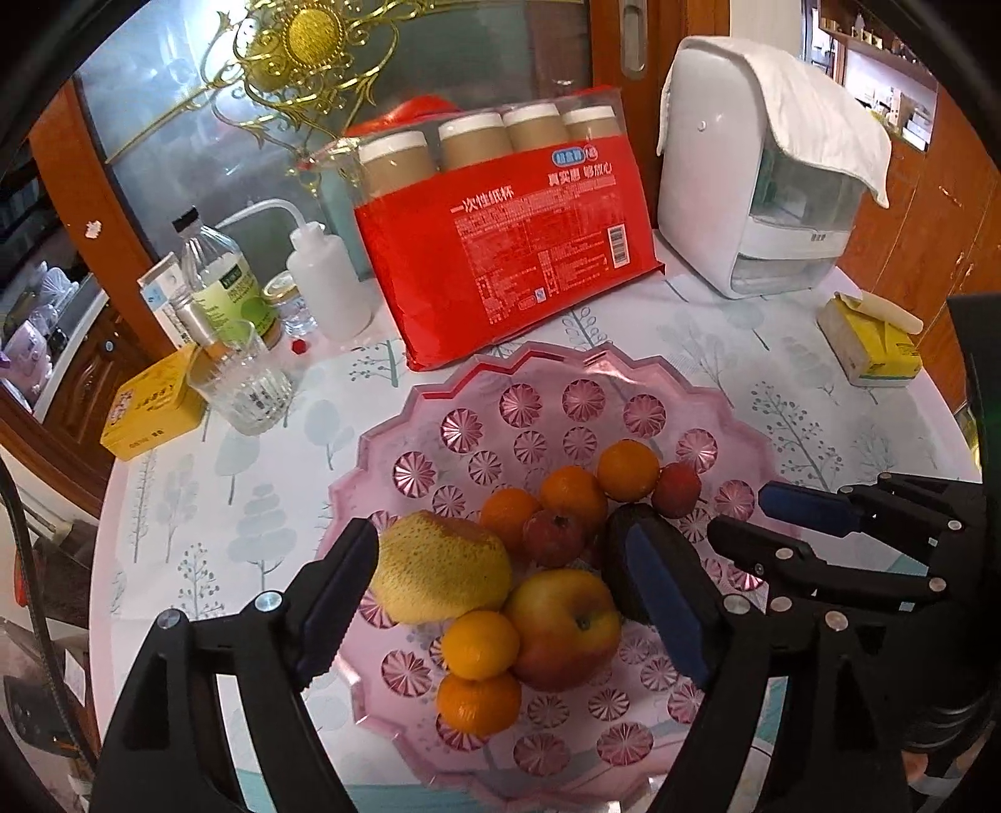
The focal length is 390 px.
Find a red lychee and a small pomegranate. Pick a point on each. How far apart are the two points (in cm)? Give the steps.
Red lychee: pixel (676, 491), depth ≈ 21.1 cm
Small pomegranate: pixel (554, 537), depth ≈ 19.4 cm
Gap across the image ≈ 8.0 cm
Depth gap = 21.1 - 19.4 = 1.7 cm
Total distance = √(gap across the image² + depth gap²) = √(8.0² + 1.7²) = 8.2 cm
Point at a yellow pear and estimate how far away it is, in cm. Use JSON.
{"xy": [437, 563], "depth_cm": 16.4}
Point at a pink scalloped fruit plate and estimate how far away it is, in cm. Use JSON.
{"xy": [697, 419], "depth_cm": 22.9}
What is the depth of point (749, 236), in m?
0.284
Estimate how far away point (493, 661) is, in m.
0.148
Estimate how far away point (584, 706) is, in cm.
16.9
